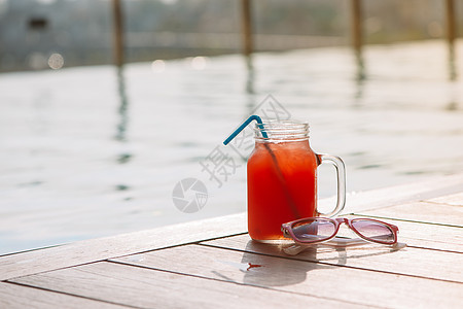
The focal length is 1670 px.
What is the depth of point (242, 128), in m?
1.885
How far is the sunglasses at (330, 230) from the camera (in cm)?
184.6
